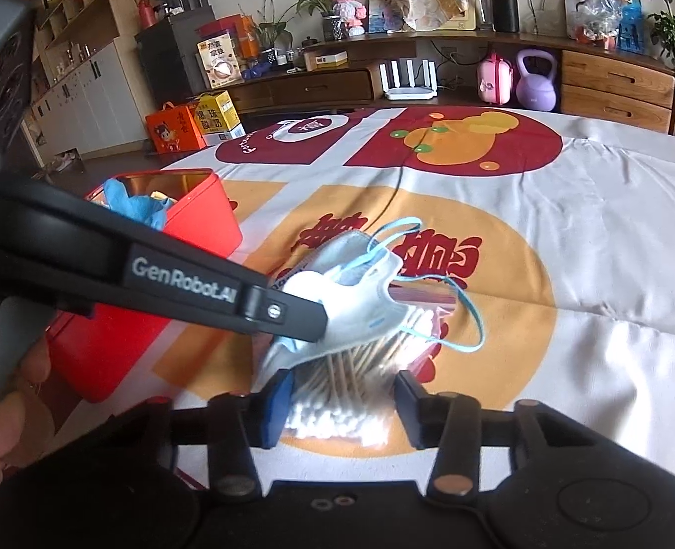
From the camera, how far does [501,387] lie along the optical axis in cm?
15.5

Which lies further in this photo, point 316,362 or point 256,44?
point 256,44

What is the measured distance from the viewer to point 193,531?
0.04 m

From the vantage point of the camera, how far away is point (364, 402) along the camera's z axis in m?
0.13

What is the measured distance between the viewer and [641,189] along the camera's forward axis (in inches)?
9.82

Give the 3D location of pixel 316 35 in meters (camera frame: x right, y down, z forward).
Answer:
(-0.125, -1.336, 1.756)

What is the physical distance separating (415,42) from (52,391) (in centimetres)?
180.9

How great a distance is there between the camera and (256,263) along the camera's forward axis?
10.39 inches

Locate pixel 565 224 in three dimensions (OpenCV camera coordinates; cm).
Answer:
(16.7, -3.9, 23.4)

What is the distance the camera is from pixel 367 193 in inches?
12.14

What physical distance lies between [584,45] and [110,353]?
170.2cm

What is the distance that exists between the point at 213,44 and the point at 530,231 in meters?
2.21

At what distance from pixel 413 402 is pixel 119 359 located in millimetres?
190

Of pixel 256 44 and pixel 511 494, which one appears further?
pixel 256 44

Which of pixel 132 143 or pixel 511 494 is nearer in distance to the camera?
pixel 511 494

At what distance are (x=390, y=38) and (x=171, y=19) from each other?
1.35 meters

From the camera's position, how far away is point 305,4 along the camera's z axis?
1.62 meters

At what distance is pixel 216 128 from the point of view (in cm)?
197.8

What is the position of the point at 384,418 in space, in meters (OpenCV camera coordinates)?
(0.018, 0.055, 0.134)

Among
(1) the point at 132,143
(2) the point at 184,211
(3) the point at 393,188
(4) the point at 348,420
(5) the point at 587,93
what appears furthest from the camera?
(1) the point at 132,143

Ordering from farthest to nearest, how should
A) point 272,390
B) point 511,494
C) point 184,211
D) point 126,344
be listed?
point 184,211 > point 126,344 > point 272,390 > point 511,494

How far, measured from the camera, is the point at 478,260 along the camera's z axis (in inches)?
8.81

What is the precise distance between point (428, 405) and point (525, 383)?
0.09m
